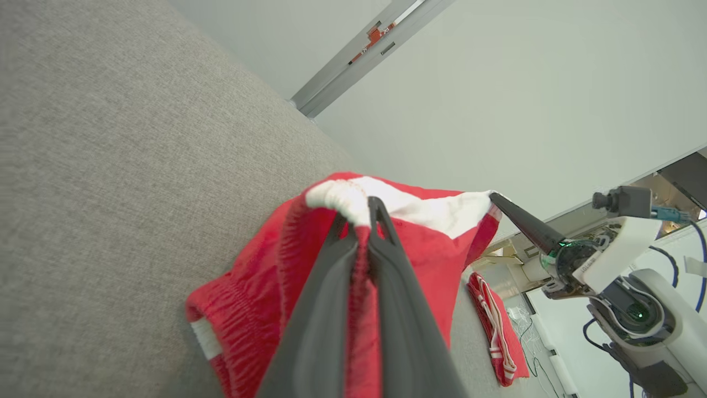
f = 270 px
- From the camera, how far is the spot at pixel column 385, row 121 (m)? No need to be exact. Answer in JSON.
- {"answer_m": 0.71}
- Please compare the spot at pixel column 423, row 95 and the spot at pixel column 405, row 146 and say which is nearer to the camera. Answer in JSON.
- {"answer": "spot at pixel column 423, row 95"}
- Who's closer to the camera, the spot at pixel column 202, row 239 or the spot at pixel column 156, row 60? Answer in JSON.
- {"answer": "spot at pixel column 202, row 239"}
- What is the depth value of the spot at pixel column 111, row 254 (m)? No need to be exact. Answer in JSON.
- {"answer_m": 0.11}
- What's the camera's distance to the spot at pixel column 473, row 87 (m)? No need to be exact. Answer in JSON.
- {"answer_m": 0.66}
